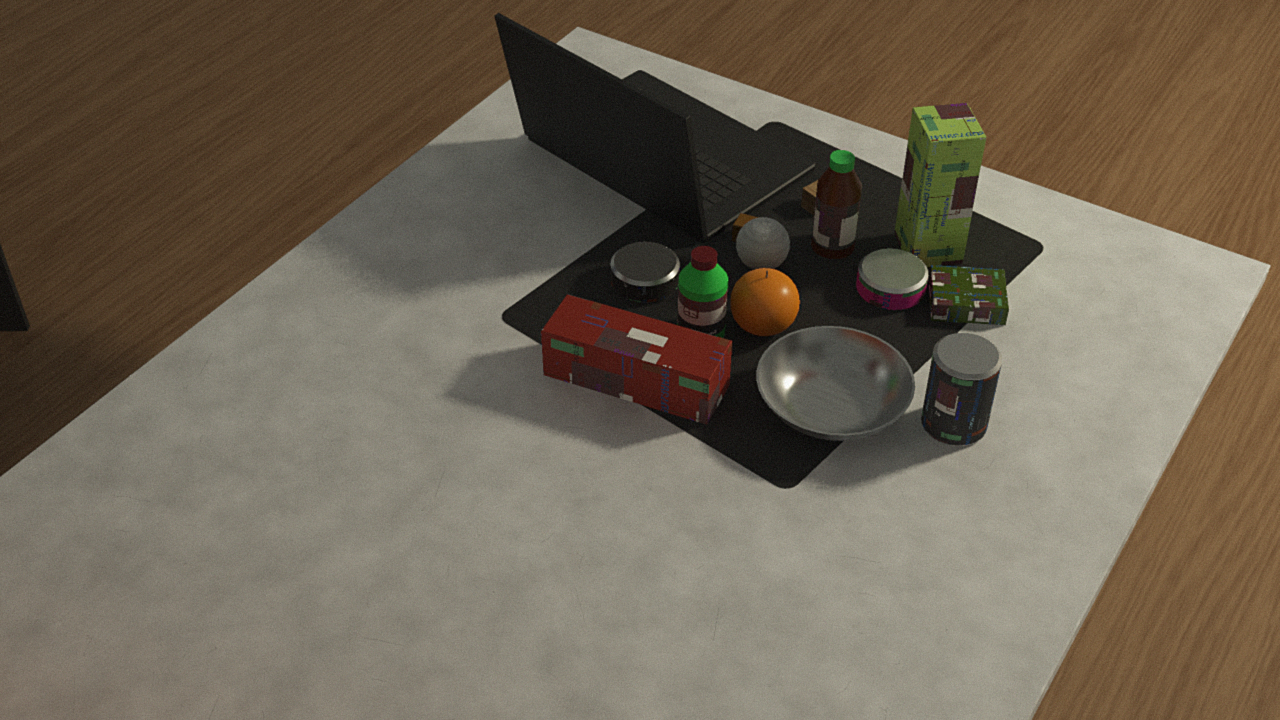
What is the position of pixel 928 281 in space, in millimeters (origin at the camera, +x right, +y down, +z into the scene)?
(359, -98, 1909)

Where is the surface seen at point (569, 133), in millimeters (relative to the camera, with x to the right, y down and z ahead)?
(-93, -300, 2032)

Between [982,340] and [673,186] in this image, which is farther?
[673,186]

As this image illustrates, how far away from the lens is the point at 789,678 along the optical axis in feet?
4.855

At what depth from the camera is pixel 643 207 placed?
79.42 inches

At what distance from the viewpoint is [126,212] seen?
309.2cm

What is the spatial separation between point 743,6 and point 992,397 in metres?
2.209

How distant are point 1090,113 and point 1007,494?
1.929m

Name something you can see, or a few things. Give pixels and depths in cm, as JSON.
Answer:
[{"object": "can", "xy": [961, 389], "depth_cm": 164.3}, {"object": "box", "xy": [968, 295], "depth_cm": 185.2}]

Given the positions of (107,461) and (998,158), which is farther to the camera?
(998,158)

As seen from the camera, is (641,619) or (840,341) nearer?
(641,619)

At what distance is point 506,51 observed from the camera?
200.9cm

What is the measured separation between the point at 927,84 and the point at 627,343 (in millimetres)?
1935

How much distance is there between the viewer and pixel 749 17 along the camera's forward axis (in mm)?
3651

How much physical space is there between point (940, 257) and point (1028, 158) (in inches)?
55.71

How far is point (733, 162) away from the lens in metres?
2.076

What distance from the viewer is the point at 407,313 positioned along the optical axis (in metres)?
1.868

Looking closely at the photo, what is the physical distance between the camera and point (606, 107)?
1915mm
